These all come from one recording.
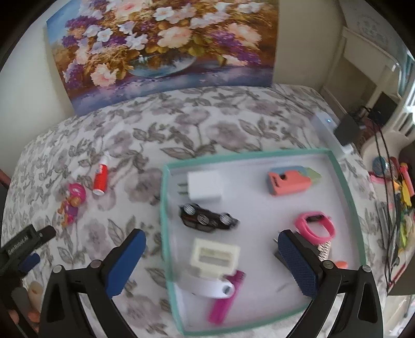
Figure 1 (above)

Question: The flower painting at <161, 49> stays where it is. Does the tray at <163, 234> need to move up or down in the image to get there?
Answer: up

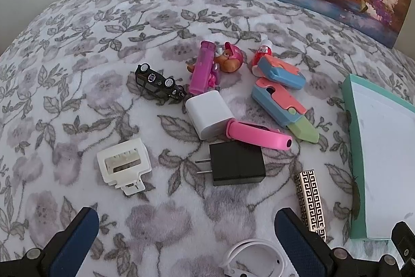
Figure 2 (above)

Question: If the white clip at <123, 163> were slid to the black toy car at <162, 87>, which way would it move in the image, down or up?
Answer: up

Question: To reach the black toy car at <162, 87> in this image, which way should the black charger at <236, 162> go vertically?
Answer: up

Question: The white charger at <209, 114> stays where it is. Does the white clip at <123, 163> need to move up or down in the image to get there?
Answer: up

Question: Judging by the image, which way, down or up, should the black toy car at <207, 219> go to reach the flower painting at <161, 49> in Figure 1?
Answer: up

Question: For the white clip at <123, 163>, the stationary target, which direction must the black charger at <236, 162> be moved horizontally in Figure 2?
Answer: left

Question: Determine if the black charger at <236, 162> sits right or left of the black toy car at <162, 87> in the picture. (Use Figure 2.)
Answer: right

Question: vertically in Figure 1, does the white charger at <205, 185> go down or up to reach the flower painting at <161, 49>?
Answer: up

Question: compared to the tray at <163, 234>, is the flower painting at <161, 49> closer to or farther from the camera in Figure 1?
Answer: farther

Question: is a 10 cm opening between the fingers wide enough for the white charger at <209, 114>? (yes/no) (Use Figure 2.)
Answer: yes

